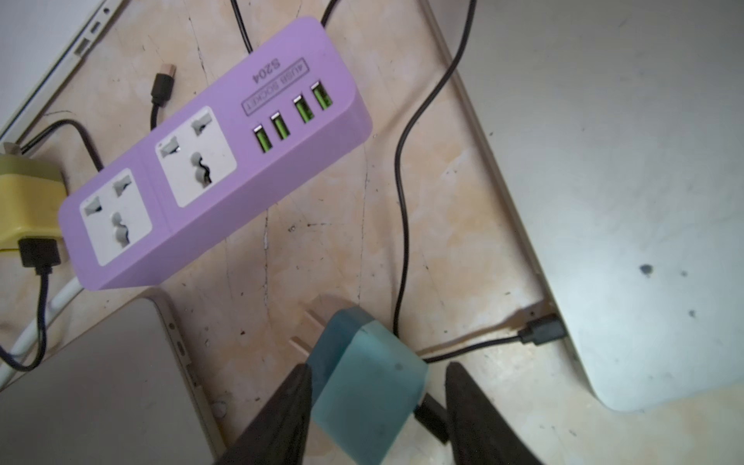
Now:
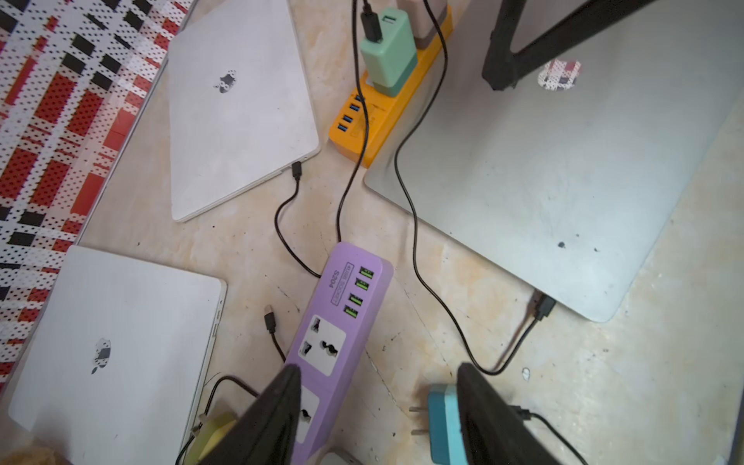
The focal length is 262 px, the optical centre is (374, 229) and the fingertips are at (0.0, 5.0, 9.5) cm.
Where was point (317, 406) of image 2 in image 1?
[147, 234]
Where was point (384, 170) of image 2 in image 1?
out of view
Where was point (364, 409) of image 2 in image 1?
[224, 281]
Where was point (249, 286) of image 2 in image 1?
[160, 19]
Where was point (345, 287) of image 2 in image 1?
[275, 96]
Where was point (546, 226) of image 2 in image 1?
[645, 229]
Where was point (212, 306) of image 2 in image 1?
[87, 4]
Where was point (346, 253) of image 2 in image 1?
[309, 41]
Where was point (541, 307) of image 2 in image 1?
[539, 328]
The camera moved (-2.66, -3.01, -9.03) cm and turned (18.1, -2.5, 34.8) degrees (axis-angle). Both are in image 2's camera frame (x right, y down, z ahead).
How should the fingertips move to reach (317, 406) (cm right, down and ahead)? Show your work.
Match in image 1: (147, 234)
Lens distortion: small
Without the rotation = (147, 234) rotated by (-18.1, 2.5, -34.8) degrees = (208, 458)
Parallax in x = 208 - 317 = -109 px
Pixels from centre = 208 - 374 = -166 px
Depth = (focal length * move right - pixels from centre * move ahead) / parallax = (262 * (-2.66) - (-166) * (-9.03)) / (-109) = (-696.92 - 1498.98) / (-109) = -2195.9 / (-109) = 20.1 cm
Right of the camera: about -4.4 cm
Down from the camera: about 12.7 cm
From the fingertips = (right, down, depth) - fingertips = (-4.4, 12.7, 20.1) - (0.0, 5.0, 9.5) = (-4.4, 7.7, 10.6) cm
Would closing now pinch that exact spot? no
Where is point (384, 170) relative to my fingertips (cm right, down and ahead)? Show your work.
Match in image 1: out of view, so can't triangulate
Depth by eye: about 24.5 cm
Right of the camera: about 1.0 cm
Down from the camera: about -5.2 cm
From the fingertips = (right, down, depth) - fingertips = (1.0, -5.2, 24.5) - (0.0, 5.0, 9.5) = (1.0, -10.2, 15.0) cm
Would closing now pinch that exact spot? no
